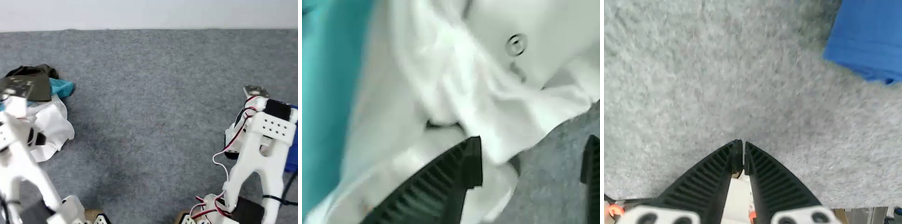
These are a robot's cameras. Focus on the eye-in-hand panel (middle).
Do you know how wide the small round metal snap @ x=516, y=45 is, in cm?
approx. 1.2 cm
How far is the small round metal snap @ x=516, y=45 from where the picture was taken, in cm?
approx. 16.9 cm
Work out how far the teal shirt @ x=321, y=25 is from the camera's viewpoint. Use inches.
approx. 4.3 in
